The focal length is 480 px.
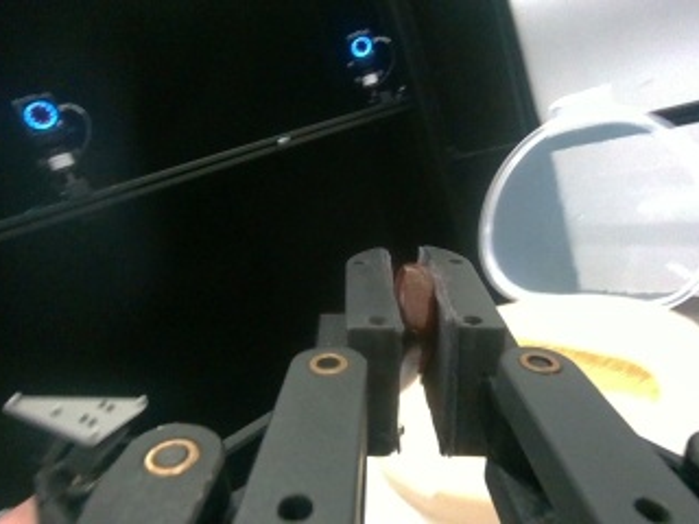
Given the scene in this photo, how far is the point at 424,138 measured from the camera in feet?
4.930

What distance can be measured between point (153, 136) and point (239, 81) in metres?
0.266

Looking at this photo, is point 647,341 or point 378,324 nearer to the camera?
point 378,324

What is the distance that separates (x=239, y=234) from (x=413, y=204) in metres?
0.608

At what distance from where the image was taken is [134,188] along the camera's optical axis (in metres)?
1.091

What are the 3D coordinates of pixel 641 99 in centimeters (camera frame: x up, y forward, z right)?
(52.0, 148.2, 93.3)

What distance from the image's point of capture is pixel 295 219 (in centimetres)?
132.8

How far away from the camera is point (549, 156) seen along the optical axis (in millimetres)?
328

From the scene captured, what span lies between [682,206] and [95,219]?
1.102 meters

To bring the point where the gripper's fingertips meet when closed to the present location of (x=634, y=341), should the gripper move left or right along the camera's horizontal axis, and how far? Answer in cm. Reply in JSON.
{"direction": "right", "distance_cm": 15.3}

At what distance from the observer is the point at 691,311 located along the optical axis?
1.679 metres

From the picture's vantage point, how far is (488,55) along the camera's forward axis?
55.70 inches

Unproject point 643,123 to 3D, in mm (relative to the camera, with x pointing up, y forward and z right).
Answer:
(81, 271, 172)

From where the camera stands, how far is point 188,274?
3.863ft

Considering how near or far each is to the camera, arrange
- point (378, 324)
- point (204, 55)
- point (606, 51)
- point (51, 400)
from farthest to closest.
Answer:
point (606, 51), point (204, 55), point (51, 400), point (378, 324)

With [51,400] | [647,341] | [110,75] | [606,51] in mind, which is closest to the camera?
[647,341]

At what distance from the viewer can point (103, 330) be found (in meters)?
1.086

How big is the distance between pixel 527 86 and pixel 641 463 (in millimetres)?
1614

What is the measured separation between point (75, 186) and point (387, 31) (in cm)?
100.0

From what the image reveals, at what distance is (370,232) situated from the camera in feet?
4.831

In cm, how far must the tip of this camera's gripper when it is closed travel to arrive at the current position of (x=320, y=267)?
127.0

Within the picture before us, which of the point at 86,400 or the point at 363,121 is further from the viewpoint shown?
the point at 363,121

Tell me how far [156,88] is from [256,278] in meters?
0.521

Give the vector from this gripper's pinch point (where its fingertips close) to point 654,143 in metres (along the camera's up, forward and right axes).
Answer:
(0.075, 0.154, 0.163)

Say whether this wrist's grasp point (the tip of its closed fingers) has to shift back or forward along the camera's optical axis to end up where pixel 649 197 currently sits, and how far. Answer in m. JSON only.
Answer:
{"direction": "forward", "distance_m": 0.157}

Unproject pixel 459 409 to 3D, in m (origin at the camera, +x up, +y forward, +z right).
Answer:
(-0.025, 0.080, 0.019)
